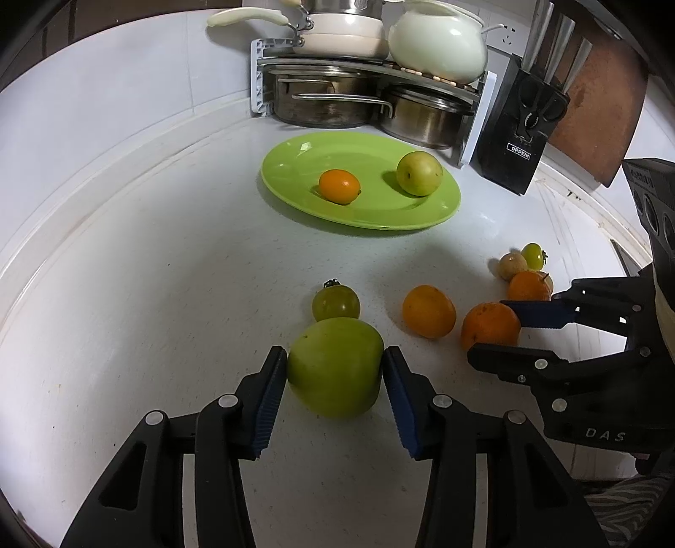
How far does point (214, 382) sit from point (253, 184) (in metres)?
0.21

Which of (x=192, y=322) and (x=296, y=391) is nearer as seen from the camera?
(x=296, y=391)

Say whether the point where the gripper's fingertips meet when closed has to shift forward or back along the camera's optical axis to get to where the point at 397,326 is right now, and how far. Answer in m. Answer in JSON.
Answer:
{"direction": "forward", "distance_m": 0.037}

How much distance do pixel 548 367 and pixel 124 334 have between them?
257 millimetres

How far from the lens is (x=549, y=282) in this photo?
178mm

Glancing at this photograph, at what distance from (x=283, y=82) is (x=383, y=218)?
32.6 cm

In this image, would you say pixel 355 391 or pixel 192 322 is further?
pixel 192 322

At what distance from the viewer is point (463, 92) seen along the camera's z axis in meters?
0.25

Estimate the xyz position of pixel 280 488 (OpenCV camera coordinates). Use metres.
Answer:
(-0.028, 0.104, 0.102)

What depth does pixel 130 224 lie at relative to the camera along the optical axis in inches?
8.30

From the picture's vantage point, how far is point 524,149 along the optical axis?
0.904 feet

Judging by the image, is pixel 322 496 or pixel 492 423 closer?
pixel 492 423

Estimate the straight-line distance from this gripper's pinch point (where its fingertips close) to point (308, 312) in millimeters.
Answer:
45

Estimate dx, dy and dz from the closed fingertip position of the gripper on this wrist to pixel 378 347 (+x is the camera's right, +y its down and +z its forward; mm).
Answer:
(20, -7, -17)

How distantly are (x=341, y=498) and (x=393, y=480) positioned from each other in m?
0.03

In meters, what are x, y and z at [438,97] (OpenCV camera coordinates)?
(0.165, -0.300, 0.307)

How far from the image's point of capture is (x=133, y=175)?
26.3cm

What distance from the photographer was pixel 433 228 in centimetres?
23.8

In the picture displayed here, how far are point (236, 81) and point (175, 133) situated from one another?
0.551 ft

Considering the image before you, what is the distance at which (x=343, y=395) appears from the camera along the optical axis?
100 millimetres

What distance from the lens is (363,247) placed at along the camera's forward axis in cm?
21.1

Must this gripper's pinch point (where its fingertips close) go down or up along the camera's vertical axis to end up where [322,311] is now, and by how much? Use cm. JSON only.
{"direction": "up", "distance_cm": 2.0}

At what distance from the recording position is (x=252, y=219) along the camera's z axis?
0.730 feet

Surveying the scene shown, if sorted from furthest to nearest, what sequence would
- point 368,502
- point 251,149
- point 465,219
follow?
point 251,149 > point 465,219 > point 368,502

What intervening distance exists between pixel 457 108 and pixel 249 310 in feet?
1.38

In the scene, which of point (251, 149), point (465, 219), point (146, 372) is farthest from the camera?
point (251, 149)

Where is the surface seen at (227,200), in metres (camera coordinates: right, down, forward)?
(-0.109, -0.089, 0.239)
